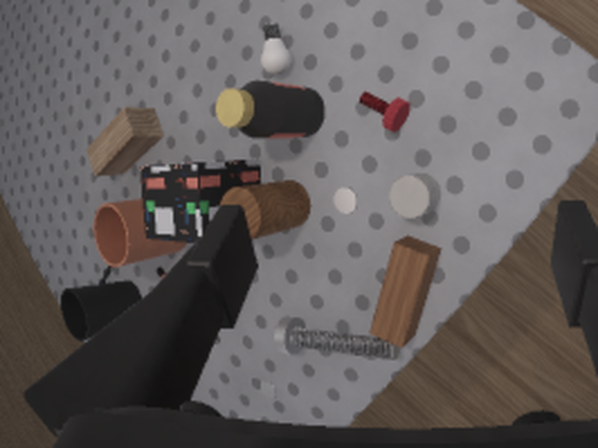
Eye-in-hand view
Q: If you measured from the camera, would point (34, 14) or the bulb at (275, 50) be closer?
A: the bulb at (275, 50)
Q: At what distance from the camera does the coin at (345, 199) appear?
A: approx. 47.1 cm
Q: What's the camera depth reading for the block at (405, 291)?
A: approx. 41.6 cm
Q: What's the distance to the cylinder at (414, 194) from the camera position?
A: approx. 40.1 cm
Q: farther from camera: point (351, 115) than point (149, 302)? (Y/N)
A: Y
